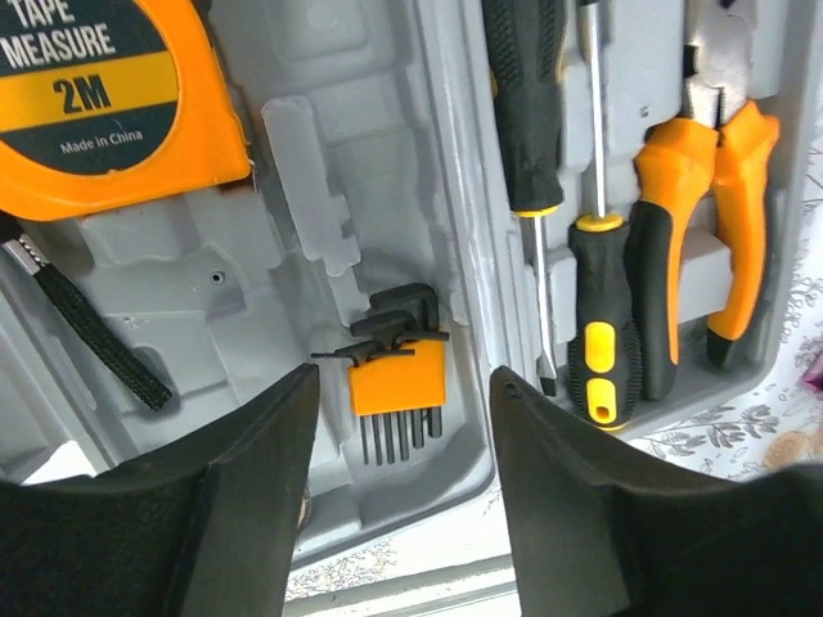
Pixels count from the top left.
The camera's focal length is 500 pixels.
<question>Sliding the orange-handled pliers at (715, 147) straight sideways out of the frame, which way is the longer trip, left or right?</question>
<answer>Left.</answer>
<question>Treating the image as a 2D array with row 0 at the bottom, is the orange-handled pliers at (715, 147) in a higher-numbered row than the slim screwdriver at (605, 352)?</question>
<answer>Yes.</answer>
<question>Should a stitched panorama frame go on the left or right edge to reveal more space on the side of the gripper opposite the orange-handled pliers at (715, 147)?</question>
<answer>Left.</answer>
